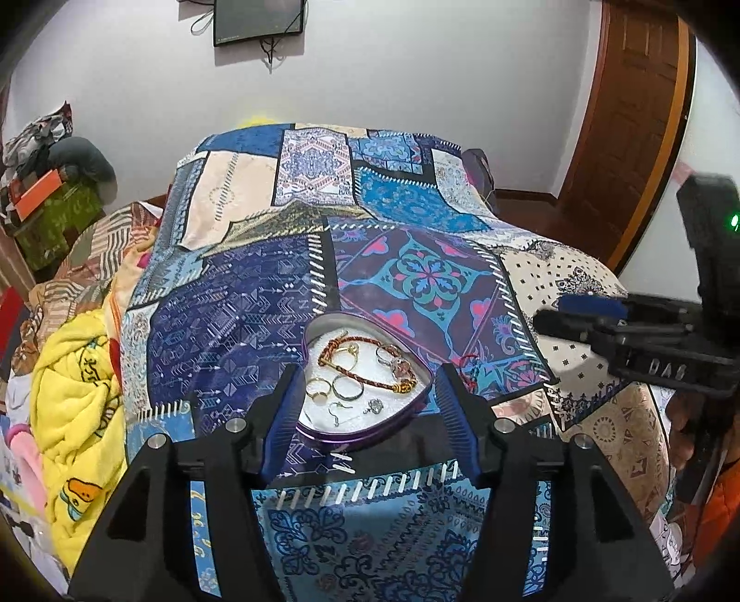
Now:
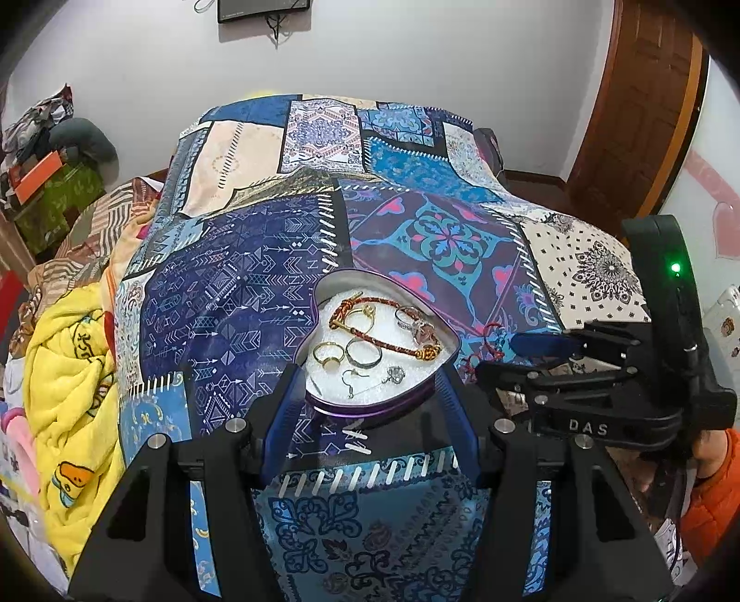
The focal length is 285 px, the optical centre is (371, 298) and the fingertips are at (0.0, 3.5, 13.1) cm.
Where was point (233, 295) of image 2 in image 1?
[233, 333]
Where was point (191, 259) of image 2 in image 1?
[192, 296]
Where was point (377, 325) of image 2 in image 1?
[360, 363]
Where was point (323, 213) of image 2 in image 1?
[312, 255]
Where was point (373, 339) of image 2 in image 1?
[356, 375]
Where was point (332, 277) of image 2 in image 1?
[320, 319]
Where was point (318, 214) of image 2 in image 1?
[308, 256]
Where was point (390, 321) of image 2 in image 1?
[371, 358]
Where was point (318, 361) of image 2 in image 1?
[309, 395]
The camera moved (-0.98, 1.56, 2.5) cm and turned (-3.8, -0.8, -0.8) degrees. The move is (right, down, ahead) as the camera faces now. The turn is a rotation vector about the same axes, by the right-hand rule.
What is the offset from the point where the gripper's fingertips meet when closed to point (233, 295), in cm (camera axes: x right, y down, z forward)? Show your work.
In image 1: (233, 333)
Lens distortion: too large to triangulate
Estimated depth ≈ 19.9 cm
Right of the camera ≈ -10.5 cm
Down from the camera ≈ -0.2 cm
Offset = (right, down, depth) − fingertips = (-10.5, -0.2, 19.9) − (0.0, 3.5, 13.1) = (-10.5, -3.7, 6.8) cm
Between the fingers? no
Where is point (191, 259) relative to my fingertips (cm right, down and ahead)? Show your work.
In image 1: (192, 296)
Lens distortion: too large to triangulate
Estimated depth ≈ 22.9 cm
Right of the camera ≈ -17.1 cm
Down from the camera ≈ -3.7 cm
Offset = (right, down, depth) − fingertips = (-17.1, -3.7, 22.9) − (0.0, 3.5, 13.1) = (-17.1, -7.2, 9.8) cm
Between the fingers? no
